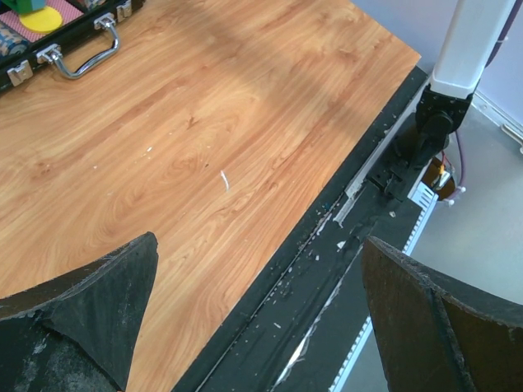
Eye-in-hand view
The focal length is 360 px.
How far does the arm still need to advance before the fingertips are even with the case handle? 33.9 centimetres.
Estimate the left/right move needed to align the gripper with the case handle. It's 26.5 centimetres to the left.
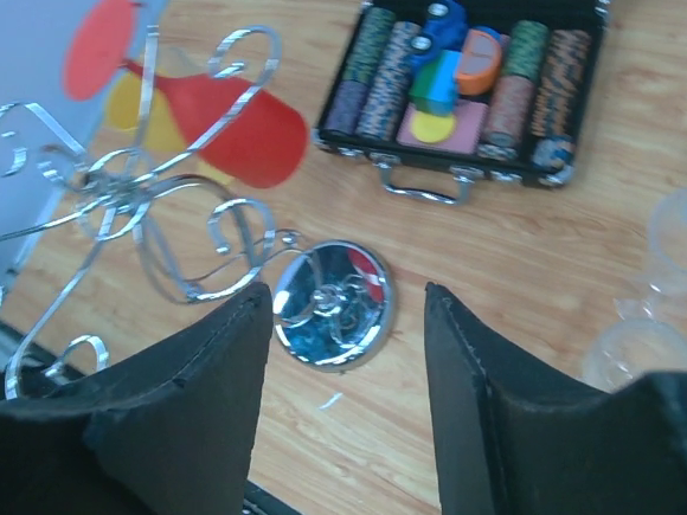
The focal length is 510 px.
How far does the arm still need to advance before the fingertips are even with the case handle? 30.7 centimetres.
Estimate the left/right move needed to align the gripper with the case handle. It's 11.4 centimetres to the right.
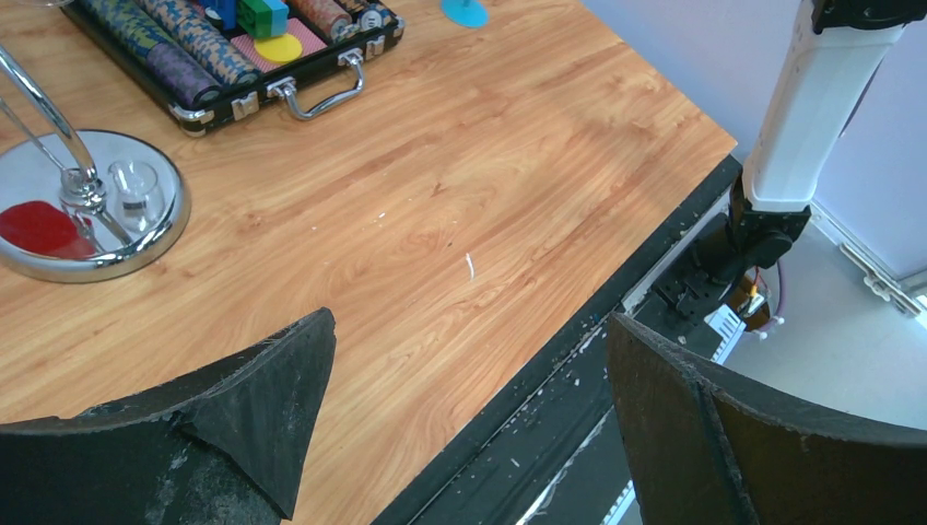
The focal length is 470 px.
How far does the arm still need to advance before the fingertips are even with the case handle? 36.9 centimetres.
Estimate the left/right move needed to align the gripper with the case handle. It's 19.8 centimetres to the left.
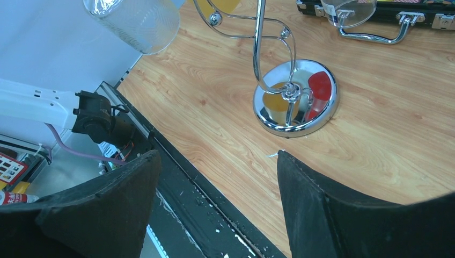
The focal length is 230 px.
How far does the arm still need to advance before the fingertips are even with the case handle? 25.6 centimetres.
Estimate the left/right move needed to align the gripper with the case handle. It's 27.6 centimetres to the right.
